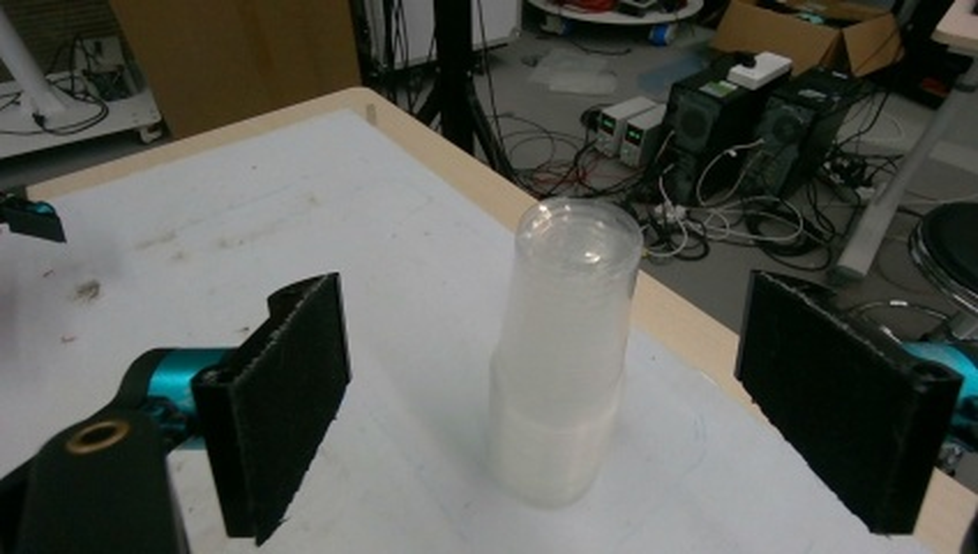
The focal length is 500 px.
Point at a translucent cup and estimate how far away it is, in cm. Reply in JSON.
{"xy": [559, 356], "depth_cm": 20.6}
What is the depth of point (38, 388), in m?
0.359
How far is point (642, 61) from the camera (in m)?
2.433
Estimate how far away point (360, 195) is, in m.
0.531
